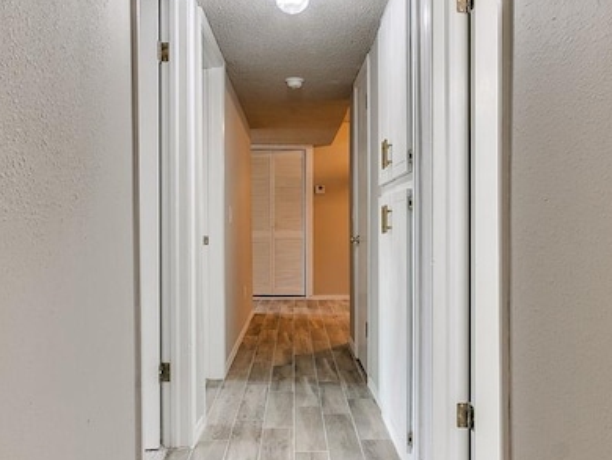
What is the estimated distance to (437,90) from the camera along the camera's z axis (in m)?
1.99

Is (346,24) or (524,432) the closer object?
(524,432)

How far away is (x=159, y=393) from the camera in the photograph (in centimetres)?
262

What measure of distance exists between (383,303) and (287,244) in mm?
4954

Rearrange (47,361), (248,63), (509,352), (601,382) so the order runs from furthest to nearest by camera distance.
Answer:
1. (248,63)
2. (509,352)
3. (47,361)
4. (601,382)

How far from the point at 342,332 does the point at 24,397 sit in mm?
4741

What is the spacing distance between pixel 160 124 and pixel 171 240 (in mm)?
504

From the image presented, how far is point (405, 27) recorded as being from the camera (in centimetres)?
239

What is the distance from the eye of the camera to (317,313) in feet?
22.4

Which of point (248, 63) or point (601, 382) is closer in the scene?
point (601, 382)

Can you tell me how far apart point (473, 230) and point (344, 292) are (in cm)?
638

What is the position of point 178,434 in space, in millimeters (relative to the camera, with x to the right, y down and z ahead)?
(-568, 909, 2647)

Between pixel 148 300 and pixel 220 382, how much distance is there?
143cm

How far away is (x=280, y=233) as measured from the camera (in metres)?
7.96

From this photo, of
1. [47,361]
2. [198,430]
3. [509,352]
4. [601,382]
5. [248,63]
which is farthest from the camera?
[248,63]

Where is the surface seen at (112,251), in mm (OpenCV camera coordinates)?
(-481, 54, 1473)

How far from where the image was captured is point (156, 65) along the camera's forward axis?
2528 mm

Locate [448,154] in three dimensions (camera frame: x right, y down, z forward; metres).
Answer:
(0.49, -0.26, 1.99)

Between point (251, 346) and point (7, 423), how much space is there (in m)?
4.06

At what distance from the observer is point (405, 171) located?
2.43m

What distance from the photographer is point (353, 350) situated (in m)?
4.64

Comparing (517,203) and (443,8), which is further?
(443,8)

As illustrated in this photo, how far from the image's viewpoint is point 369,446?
8.74 ft
